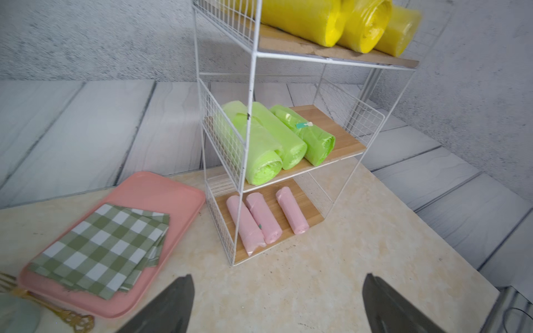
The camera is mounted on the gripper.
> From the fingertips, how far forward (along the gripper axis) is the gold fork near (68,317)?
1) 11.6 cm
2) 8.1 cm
1
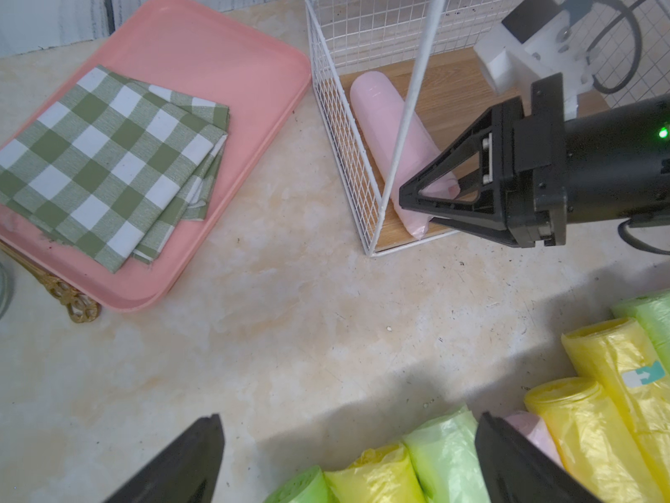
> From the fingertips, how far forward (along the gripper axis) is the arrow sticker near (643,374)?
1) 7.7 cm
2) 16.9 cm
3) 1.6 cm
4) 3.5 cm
1
